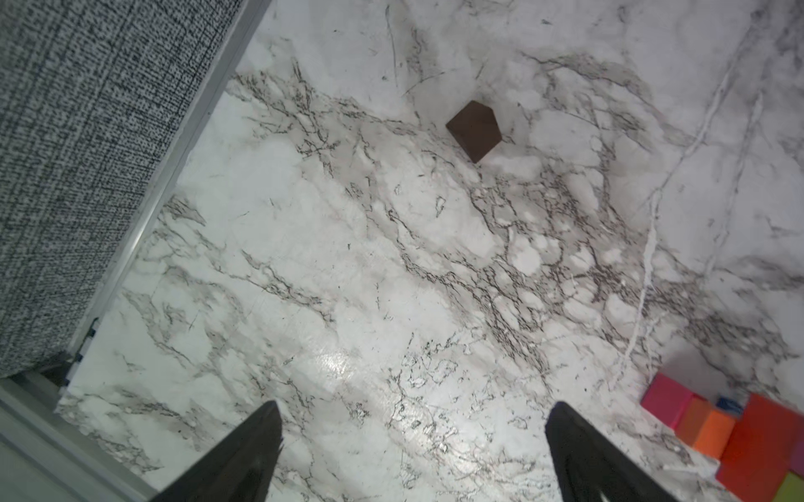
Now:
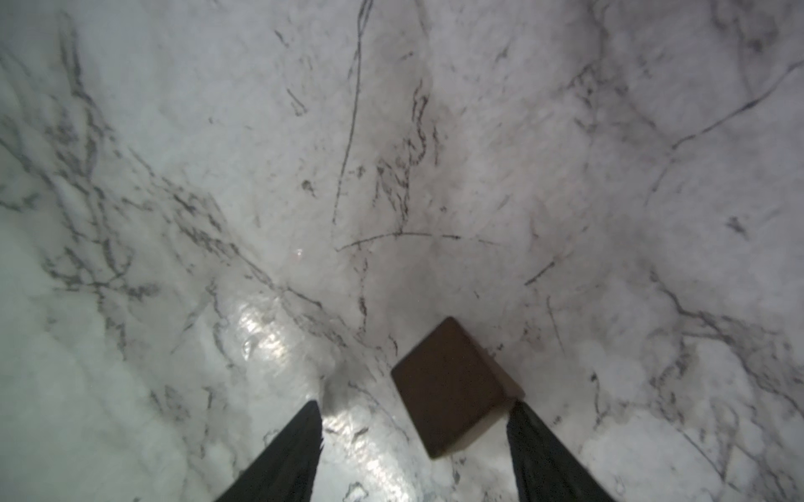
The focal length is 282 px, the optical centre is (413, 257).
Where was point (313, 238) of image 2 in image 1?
[391, 96]
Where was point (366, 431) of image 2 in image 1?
[434, 169]
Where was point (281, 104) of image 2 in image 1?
[367, 54]
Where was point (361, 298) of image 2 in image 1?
[415, 112]
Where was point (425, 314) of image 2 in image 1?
[441, 108]
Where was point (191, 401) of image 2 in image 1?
[361, 185]
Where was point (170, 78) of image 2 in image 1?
[329, 62]
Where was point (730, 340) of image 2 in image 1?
[567, 65]
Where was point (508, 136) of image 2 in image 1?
[448, 29]
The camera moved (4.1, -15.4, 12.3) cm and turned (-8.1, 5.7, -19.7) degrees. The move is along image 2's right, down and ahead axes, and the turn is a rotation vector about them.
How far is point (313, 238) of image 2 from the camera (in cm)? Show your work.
Same point in image 1: (391, 96)
Lens distortion: small, but non-square pixels can throw off triangulation
Depth: about 9.0 cm
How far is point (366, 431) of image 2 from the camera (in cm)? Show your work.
Same point in image 1: (434, 169)
Lens distortion: small, but non-square pixels can throw off triangulation
Depth: about 10.2 cm
